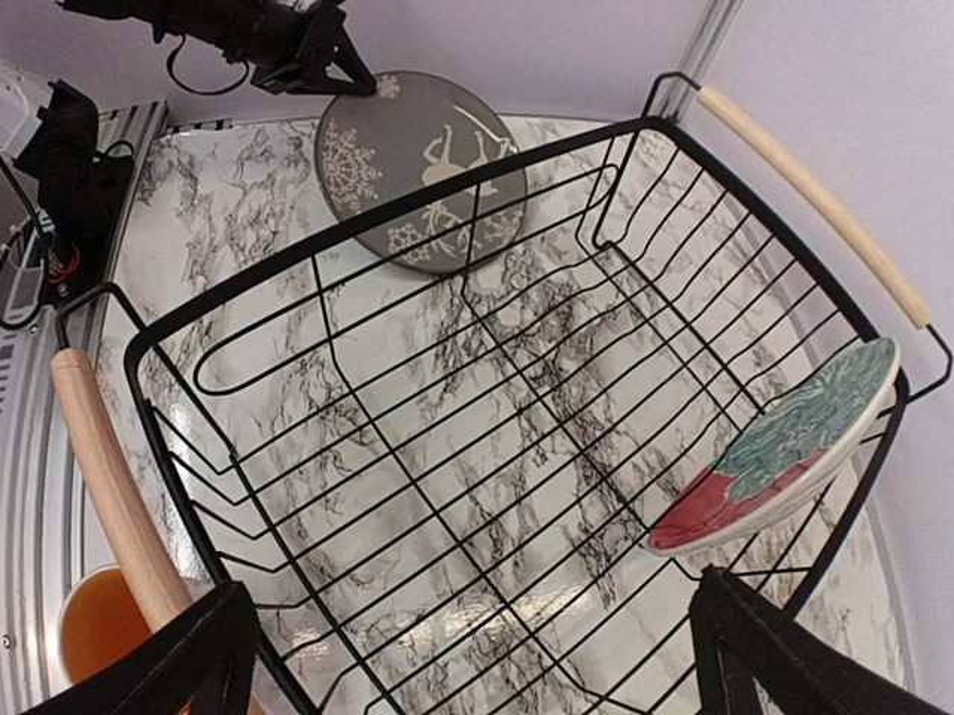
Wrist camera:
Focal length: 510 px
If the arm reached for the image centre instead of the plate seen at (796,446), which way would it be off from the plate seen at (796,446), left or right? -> Left
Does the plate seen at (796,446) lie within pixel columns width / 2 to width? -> Yes
